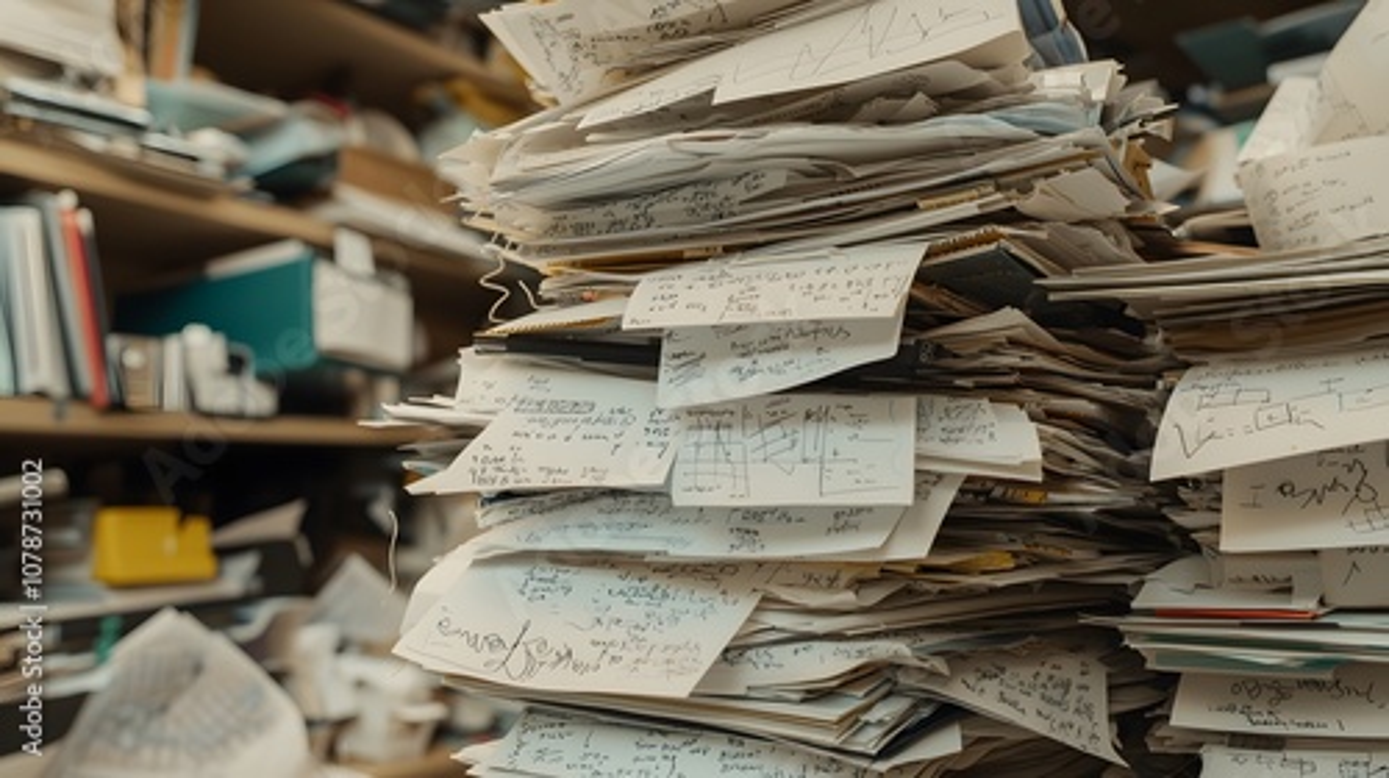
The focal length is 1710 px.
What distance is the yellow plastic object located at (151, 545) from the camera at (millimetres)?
1582mm
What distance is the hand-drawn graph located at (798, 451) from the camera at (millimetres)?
831mm
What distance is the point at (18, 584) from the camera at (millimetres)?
1457mm
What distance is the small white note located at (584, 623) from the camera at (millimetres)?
865mm
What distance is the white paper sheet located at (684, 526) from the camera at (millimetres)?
862mm
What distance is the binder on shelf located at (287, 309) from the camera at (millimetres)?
1712mm
